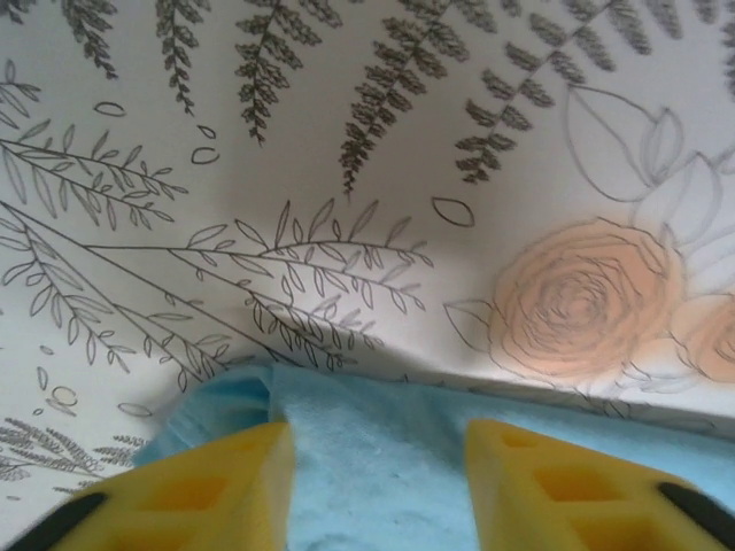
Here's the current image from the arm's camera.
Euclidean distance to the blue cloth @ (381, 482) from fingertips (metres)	0.023
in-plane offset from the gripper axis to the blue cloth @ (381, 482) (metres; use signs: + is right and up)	[0.001, -0.022]
